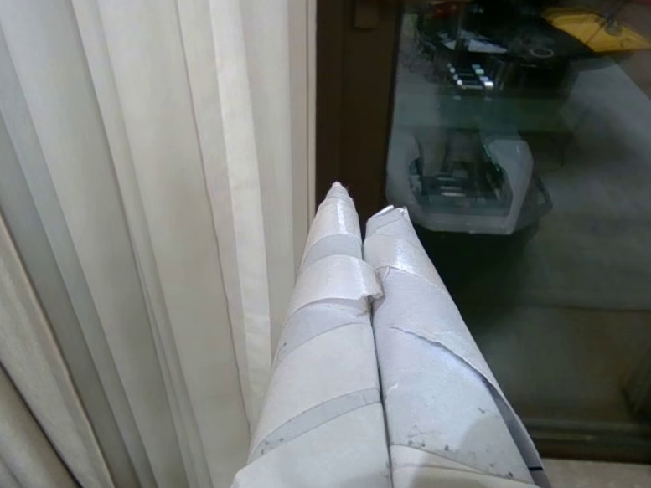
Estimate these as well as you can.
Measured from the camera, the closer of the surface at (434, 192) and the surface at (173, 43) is the surface at (173, 43).
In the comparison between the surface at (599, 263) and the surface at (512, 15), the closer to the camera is the surface at (512, 15).
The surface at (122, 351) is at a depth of 30.4 in.
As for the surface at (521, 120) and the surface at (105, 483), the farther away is the surface at (105, 483).
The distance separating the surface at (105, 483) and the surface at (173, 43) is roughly 32.3 in.
